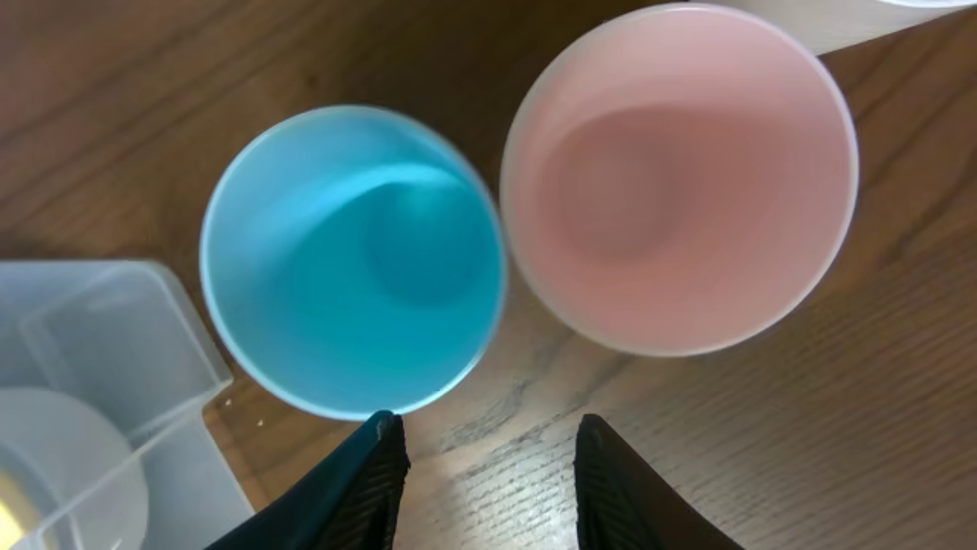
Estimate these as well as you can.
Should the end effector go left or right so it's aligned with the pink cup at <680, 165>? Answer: Right.
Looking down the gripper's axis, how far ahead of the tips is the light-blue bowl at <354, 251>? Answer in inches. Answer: Around 4.3 inches.
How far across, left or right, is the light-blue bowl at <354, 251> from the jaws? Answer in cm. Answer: 5.1 centimetres to the left.
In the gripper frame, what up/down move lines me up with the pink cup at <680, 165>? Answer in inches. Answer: 1.2 inches up.
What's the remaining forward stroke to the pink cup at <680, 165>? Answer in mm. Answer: Around 113 millimetres.
